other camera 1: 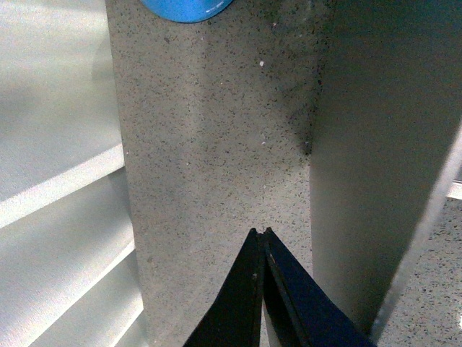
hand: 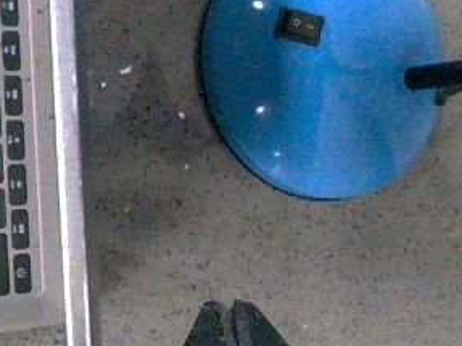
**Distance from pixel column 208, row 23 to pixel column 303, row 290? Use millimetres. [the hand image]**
That's roughly 143 millimetres.

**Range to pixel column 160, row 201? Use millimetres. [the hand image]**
It's 301 millimetres away.

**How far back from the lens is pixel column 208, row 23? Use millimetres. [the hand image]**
Approximately 306 millimetres.

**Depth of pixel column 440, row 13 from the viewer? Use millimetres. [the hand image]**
Roughly 378 millimetres from the viewpoint.

